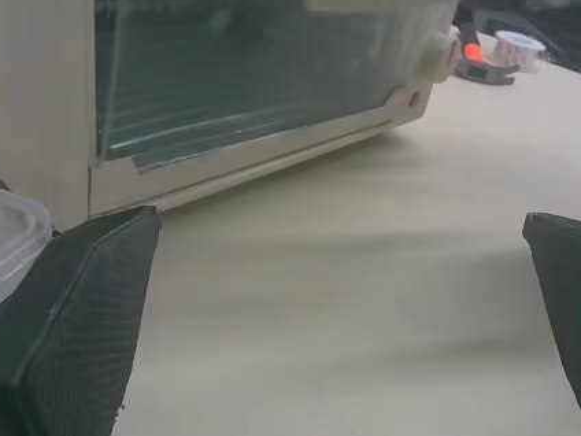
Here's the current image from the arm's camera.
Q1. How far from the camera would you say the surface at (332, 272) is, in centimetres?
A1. Roughly 28.2 centimetres.

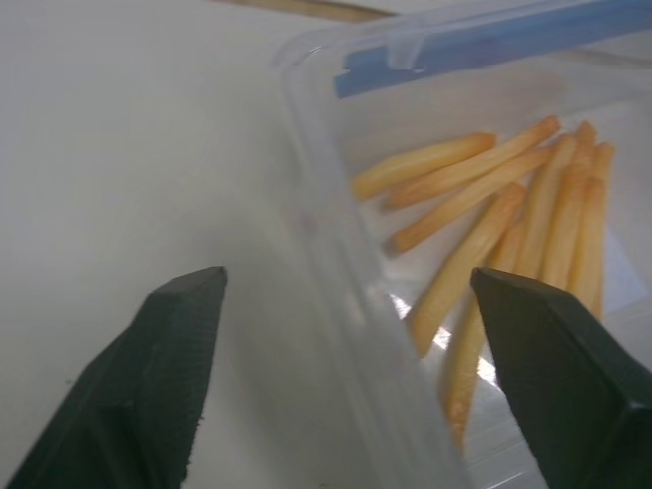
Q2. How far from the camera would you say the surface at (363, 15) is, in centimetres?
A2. Roughly 18.7 centimetres.

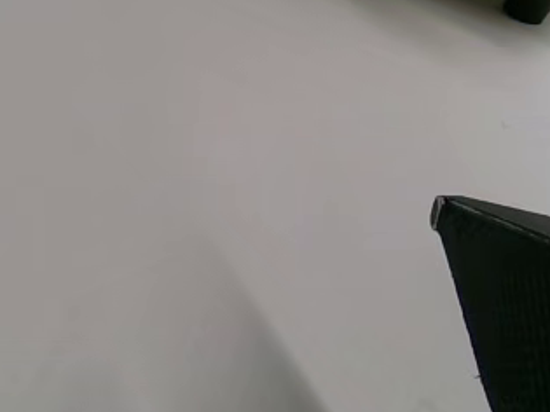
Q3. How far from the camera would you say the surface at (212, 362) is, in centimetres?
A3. Roughly 13.6 centimetres.

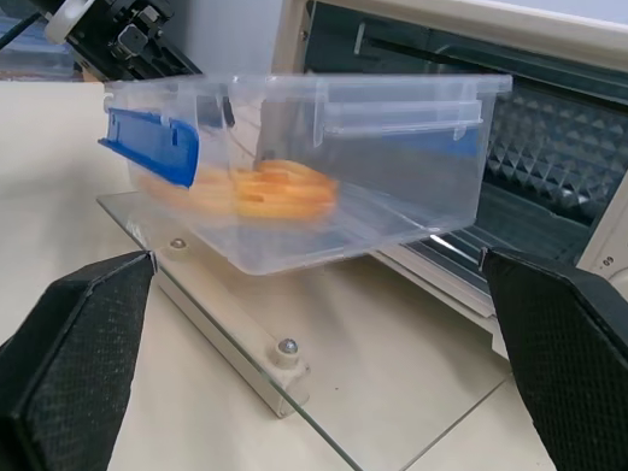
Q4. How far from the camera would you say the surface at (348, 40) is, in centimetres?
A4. Roughly 38.7 centimetres.

